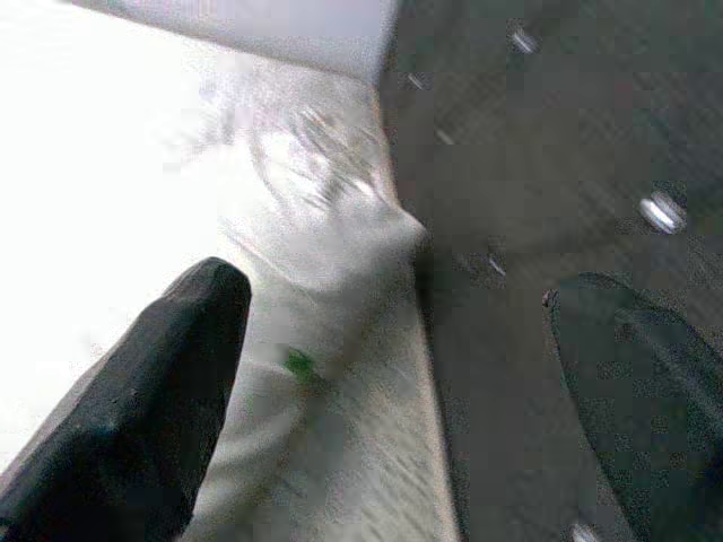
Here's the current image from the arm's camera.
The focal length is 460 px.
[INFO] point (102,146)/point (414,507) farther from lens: point (102,146)
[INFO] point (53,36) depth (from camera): 1.00 m
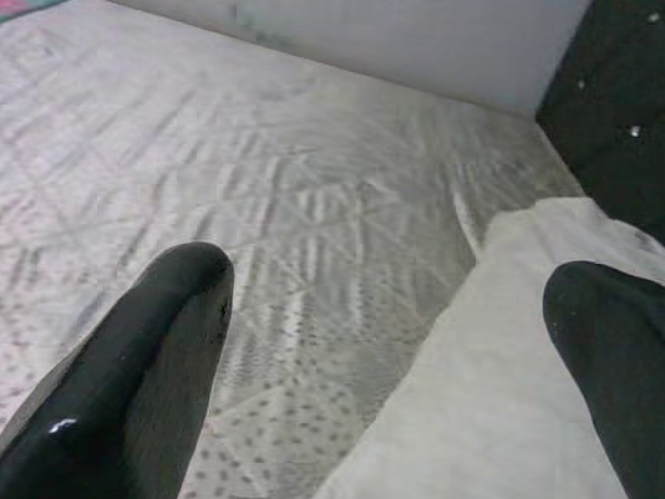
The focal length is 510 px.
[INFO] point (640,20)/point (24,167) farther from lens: point (640,20)
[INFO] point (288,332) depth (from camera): 0.55 m
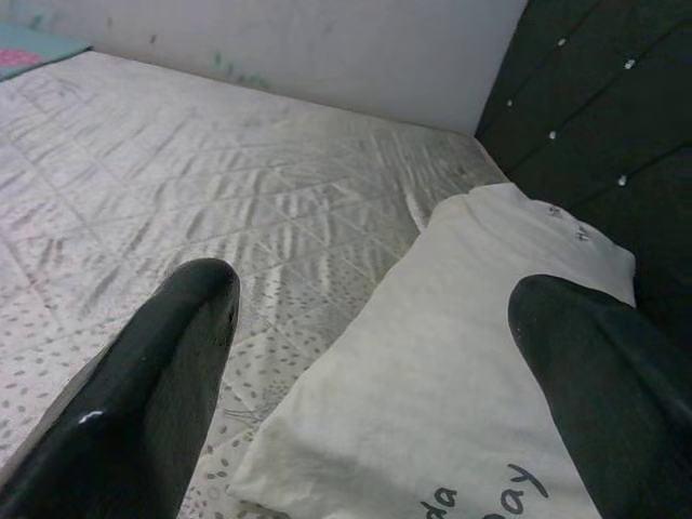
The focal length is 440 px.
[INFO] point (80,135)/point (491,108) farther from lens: point (491,108)
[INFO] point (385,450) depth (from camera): 0.34 m
